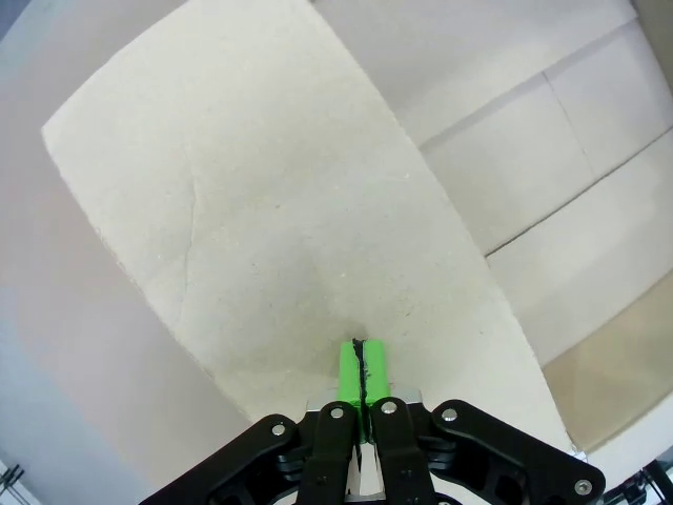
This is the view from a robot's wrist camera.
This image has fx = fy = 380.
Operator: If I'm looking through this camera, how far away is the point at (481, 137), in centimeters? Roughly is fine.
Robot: Its depth is about 24 cm.
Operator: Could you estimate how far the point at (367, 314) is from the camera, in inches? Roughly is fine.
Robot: About 7 in from the camera.
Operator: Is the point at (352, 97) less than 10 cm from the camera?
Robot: no
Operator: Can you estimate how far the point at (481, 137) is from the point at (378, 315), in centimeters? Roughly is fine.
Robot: About 16 cm, straight-line.
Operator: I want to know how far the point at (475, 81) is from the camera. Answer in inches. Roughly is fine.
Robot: It's about 9 in away.
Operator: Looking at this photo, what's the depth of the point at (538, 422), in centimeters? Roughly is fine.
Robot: Maybe 19 cm.
